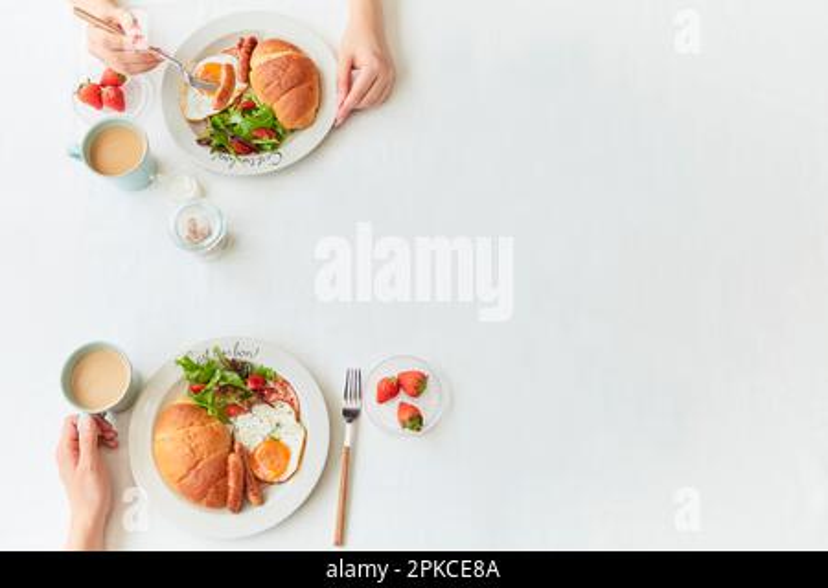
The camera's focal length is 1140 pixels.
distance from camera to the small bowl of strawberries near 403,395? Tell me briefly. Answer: I'd estimate 136 centimeters.
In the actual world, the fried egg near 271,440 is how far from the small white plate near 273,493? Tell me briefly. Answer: I'd say 6 centimeters.
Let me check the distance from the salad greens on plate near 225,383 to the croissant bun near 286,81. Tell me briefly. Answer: Approximately 38 centimeters.
